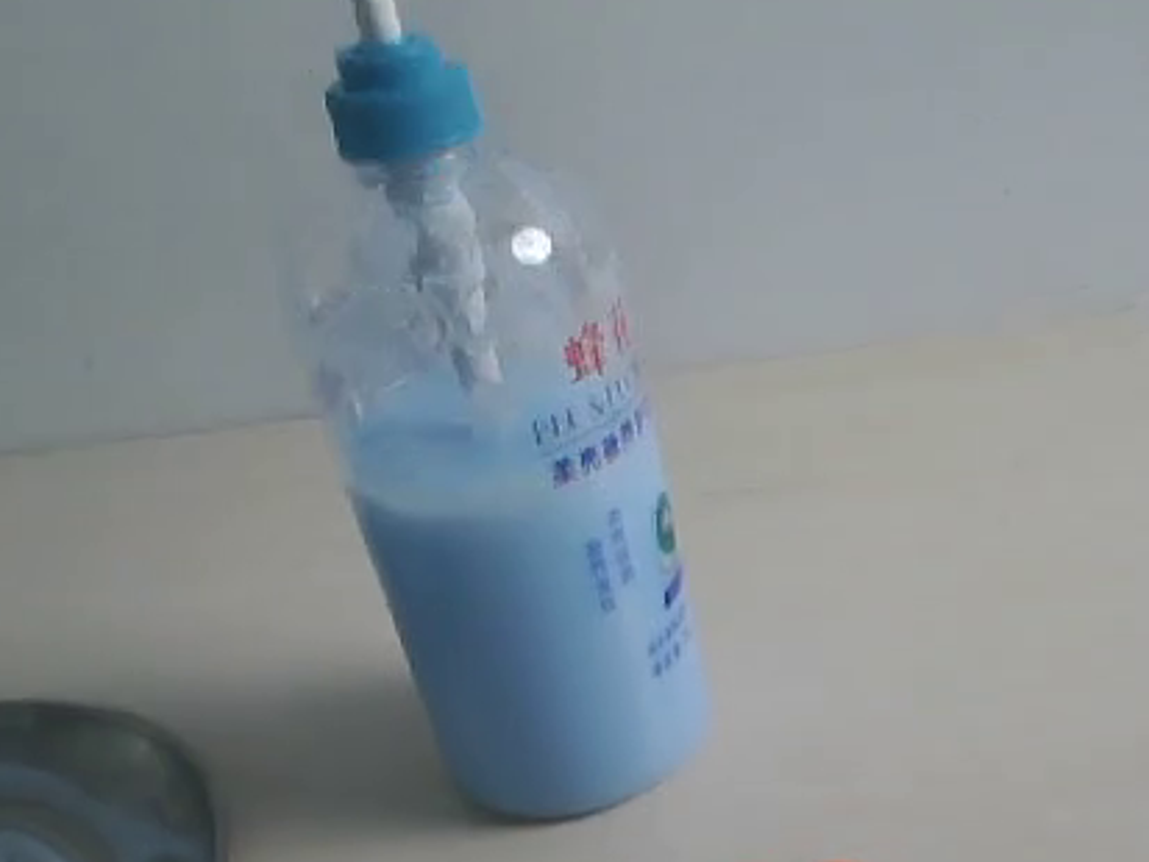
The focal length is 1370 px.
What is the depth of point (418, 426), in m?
0.34
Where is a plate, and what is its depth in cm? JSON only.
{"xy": [173, 816], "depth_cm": 43.5}
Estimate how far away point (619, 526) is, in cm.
37.3
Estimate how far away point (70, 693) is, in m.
0.51
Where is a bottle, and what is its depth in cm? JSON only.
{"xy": [535, 604], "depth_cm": 36.8}
